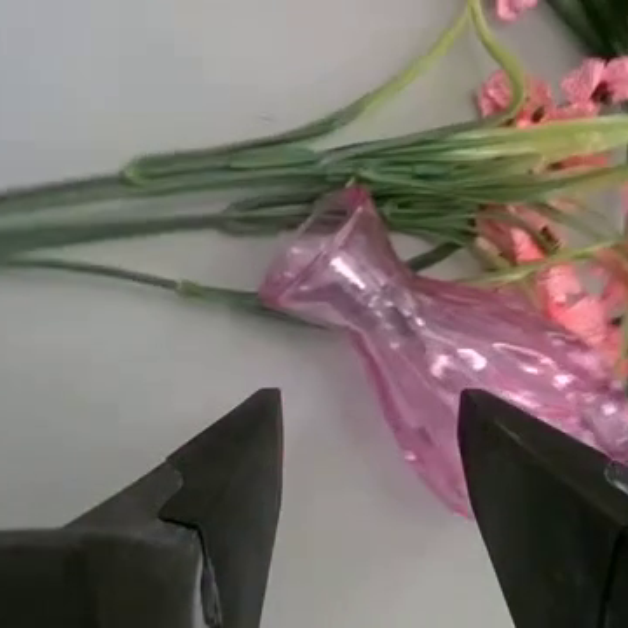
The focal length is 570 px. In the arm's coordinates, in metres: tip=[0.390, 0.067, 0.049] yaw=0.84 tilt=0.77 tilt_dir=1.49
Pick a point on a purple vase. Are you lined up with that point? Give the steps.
Purple vase: at (447, 337)
Going straight down, the gripper lands at: (250, 405)
Offset right in the picture ≈ 0.029 m
Offset up in the picture ≈ 0.017 m
Picture right, in the arm's axes = (cos(yaw), sin(yaw)) = (cos(0.84), sin(0.84)) = (0.667, 0.745)
Picture up, in the arm's axes = (-sin(yaw), cos(yaw)) = (-0.745, 0.667)
Move = offset right * picture right + offset up * picture up = 0.029 * (0.667, 0.745) + 0.017 * (-0.745, 0.667) = (0.007, 0.033) m
New position = tip + move = (0.390, 0.067) + (0.007, 0.033) = (0.397, 0.100) m
Length of the move = sqrt(0.007^2 + 0.033^2) = 0.034 m
Lined up (within 0.02 m)? 0.034 >= 0.02, so no
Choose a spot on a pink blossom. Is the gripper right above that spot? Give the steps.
Pink blossom: at (606, 81)
Going straight down, the gripper lands at: (250, 405)
Offset right in the picture ≈ 0.125 m
Offset up in the picture ≈ 0.112 m
Picture right, in the arm's axes = (cos(yaw), sin(yaw)) = (cos(0.84), sin(0.84)) = (0.667, 0.745)
Picture up, in the arm's axes = (-sin(yaw), cos(yaw)) = (-0.745, 0.667)
Move = offset right * picture right + offset up * picture up = 0.125 * (0.667, 0.745) + 0.112 * (-0.745, 0.667) = (0.000, 0.168) m
New position = tip + move = (0.390, 0.067) + (0.000, 0.168) = (0.390, 0.235) m
Length of the move = sqrt(0.000^2 + 0.168^2) = 0.168 m
Lined up (within 0.02 m)? 0.168 >= 0.02, so no
